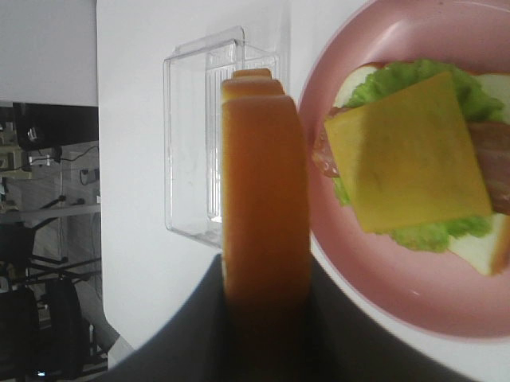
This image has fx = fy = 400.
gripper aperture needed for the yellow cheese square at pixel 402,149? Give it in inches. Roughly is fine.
3 inches

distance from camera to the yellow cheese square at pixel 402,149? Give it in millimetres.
236 millimetres

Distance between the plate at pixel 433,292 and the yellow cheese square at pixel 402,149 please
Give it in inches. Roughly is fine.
4 inches

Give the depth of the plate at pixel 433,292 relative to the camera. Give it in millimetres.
254 millimetres

